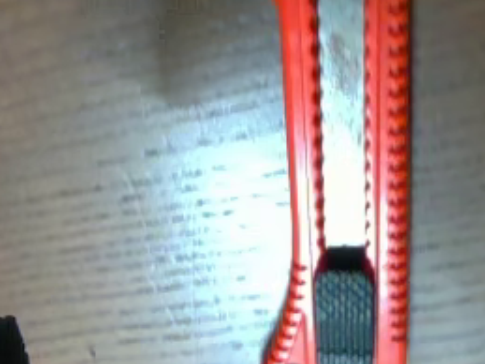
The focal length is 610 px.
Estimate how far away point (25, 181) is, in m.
0.145
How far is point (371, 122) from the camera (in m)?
0.122
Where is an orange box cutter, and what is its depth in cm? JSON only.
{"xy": [334, 363], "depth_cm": 14.5}
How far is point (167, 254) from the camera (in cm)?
15.0
